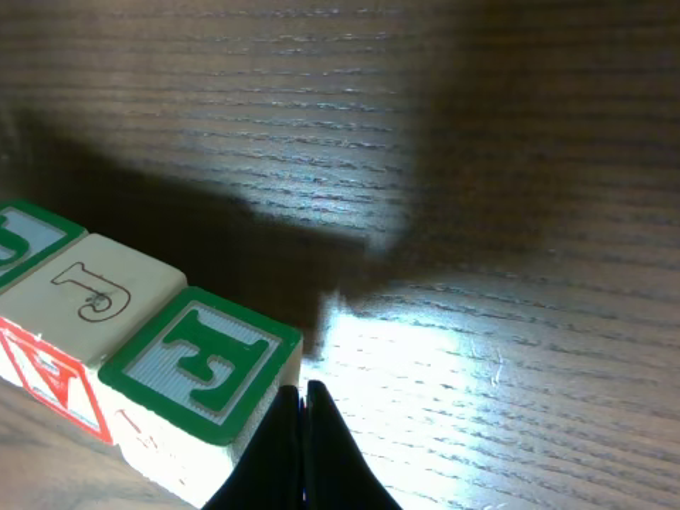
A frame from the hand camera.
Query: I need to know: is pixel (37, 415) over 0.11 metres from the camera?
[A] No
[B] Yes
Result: B
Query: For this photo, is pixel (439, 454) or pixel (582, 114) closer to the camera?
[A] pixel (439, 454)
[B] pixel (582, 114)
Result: B
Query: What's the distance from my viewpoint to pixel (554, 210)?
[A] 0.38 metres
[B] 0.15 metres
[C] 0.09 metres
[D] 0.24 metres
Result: C
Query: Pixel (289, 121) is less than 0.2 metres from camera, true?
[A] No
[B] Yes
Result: B
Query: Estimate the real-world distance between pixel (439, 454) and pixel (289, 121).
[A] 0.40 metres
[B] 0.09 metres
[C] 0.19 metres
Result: B
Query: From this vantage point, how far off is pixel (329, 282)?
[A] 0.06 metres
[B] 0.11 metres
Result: B
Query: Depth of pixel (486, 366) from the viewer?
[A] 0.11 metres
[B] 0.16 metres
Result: A
